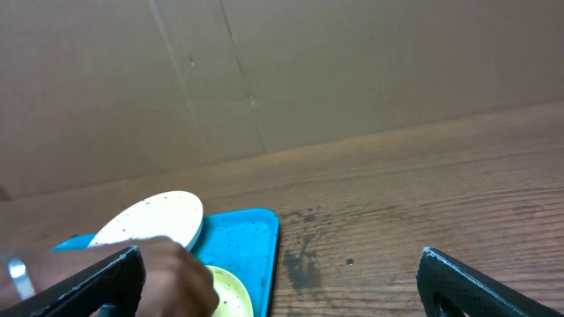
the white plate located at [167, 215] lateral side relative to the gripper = left
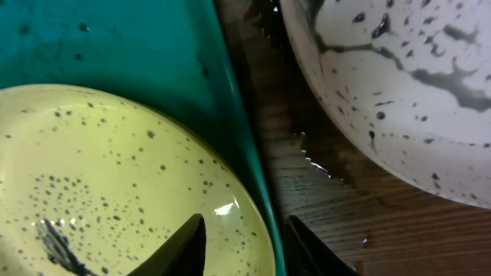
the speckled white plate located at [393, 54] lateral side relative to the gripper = right
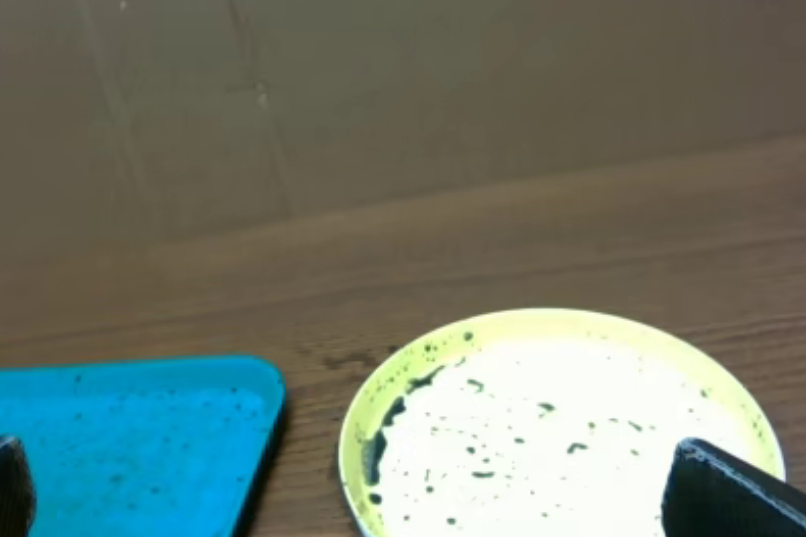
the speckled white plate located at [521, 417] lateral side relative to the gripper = right
